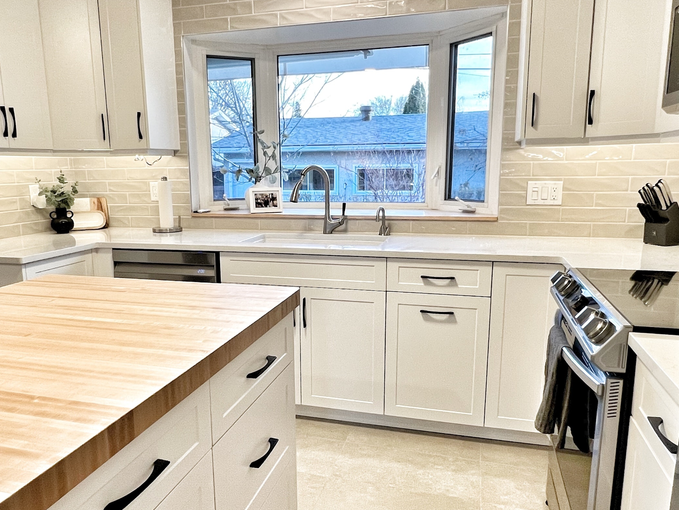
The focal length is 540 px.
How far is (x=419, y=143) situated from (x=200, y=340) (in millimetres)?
2485

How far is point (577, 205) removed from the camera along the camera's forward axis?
110 inches

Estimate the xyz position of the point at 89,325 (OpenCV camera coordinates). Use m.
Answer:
(-0.59, 0.17, 1.24)

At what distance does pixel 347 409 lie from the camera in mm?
2702

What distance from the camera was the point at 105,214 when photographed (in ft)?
11.2

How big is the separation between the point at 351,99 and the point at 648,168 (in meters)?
1.70

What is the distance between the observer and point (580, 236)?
2.80 meters

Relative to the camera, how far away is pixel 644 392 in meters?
1.21

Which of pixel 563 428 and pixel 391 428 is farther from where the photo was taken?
pixel 391 428

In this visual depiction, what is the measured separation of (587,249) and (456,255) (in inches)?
22.8

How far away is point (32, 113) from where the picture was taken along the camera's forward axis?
285 centimetres

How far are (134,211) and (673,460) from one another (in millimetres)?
3138

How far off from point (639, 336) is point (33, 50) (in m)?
3.09

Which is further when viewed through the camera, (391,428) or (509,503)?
(391,428)

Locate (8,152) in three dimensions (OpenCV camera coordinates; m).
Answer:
(-1.71, -0.53, 2.73)

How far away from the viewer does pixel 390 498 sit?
2143 millimetres

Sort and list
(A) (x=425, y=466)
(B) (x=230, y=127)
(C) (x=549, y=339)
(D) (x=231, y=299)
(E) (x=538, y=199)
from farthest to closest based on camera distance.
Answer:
(B) (x=230, y=127) > (E) (x=538, y=199) > (A) (x=425, y=466) > (C) (x=549, y=339) > (D) (x=231, y=299)

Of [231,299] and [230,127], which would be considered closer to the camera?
[231,299]

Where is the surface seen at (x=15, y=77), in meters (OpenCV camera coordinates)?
(-1.67, -0.91, 2.75)

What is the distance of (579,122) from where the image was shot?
98.5 inches

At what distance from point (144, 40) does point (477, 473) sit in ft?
9.00

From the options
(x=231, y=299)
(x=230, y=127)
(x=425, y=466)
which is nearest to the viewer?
(x=231, y=299)

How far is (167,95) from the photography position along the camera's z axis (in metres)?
3.15
